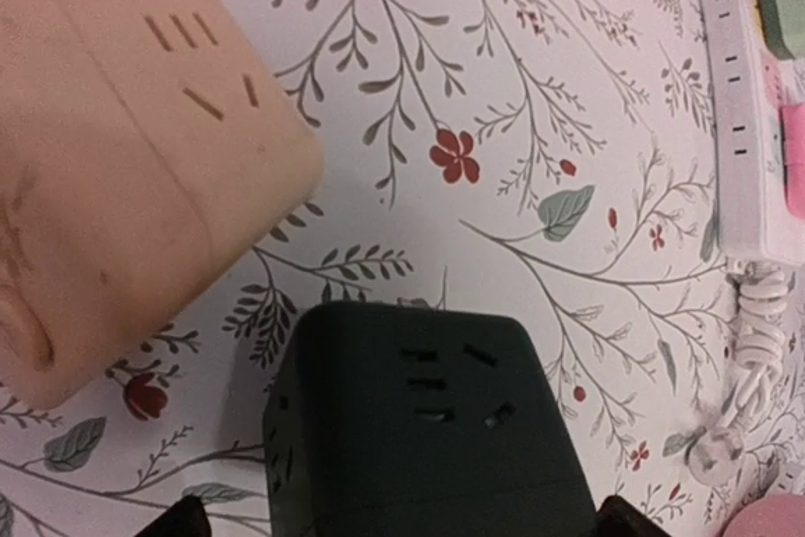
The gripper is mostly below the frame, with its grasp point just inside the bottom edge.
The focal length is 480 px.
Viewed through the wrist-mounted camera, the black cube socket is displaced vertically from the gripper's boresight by 2.8 centimetres up.
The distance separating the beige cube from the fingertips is 8.8 centimetres.
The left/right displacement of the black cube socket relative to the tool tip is 0.4 centimetres to the right.
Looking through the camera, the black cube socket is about 7.3 centimetres away.
